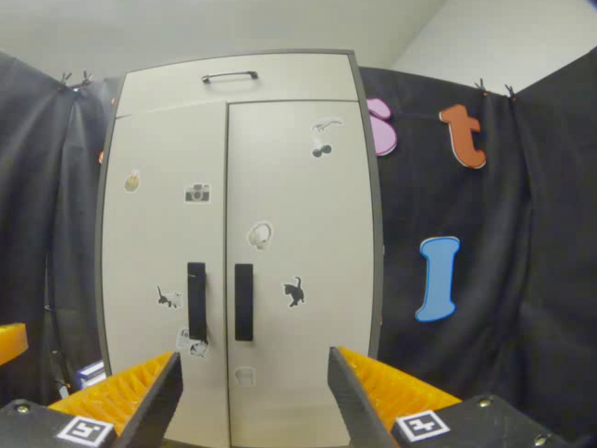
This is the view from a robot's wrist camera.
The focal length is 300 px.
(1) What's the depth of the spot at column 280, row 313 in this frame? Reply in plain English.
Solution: In this image, the depth of the spot at column 280, row 313 is roughly 48.1 cm.
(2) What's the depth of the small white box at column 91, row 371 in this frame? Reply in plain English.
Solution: In this image, the depth of the small white box at column 91, row 371 is roughly 49.5 cm.
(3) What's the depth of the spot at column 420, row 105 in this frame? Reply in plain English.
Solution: In this image, the depth of the spot at column 420, row 105 is roughly 94.9 cm.
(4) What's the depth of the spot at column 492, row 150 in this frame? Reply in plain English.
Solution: In this image, the depth of the spot at column 492, row 150 is roughly 94.9 cm.
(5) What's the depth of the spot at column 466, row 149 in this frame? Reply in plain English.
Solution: In this image, the depth of the spot at column 466, row 149 is roughly 94.2 cm.
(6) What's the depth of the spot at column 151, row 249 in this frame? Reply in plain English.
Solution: In this image, the depth of the spot at column 151, row 249 is roughly 48.1 cm.
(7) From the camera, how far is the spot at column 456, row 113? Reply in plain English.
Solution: Measured from the camera, the spot at column 456, row 113 is 95.6 cm away.
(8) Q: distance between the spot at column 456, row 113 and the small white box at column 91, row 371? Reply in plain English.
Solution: Taking depth into account, the spot at column 456, row 113 and the small white box at column 91, row 371 are 148.1 cm apart.
